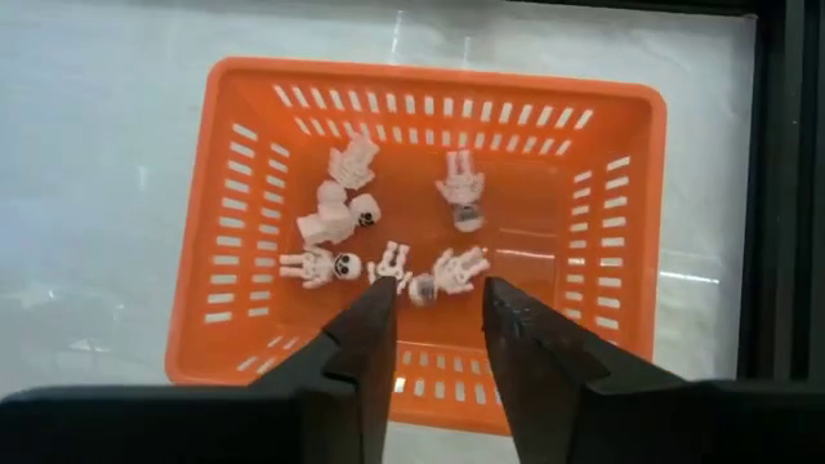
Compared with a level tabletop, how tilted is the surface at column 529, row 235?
about 1°
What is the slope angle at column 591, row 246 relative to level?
about 81°
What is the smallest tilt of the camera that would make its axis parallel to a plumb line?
about 6°
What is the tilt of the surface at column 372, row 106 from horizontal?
about 79°
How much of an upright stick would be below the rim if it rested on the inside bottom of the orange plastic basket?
about 0.05 meters
